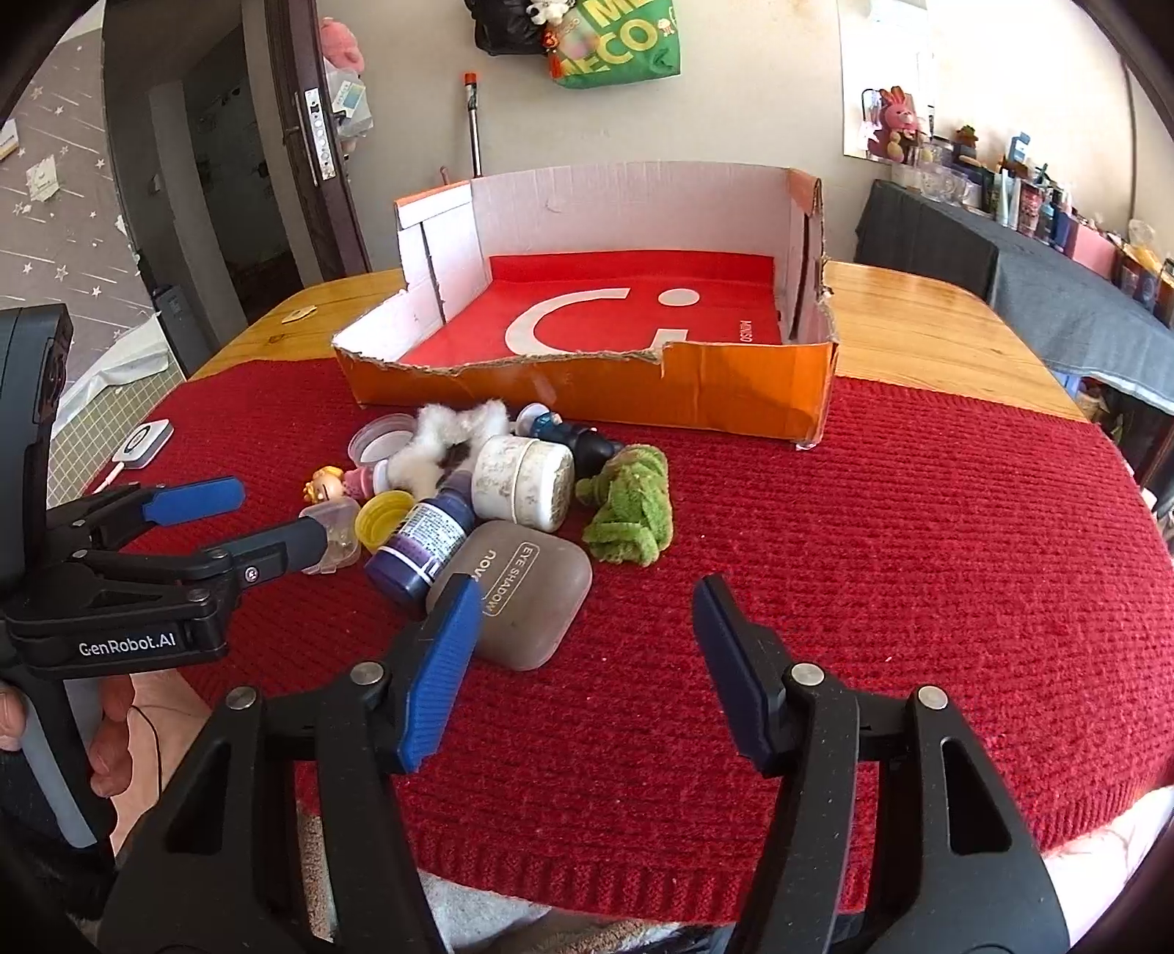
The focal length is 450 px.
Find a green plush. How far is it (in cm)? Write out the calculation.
Position in the image: (629, 528)
Edge pixels: (619, 452), (629, 561)
Span in the image = √((629 − 619)² + (561 − 452)²) = 109 px
Actual span ≈ 4.0 cm
Distance = focal length × actual span / span in the image = 450 × 4.0 / 109 = 16.5 cm
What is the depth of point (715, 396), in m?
0.189
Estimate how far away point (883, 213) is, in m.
0.857
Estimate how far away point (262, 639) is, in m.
0.150
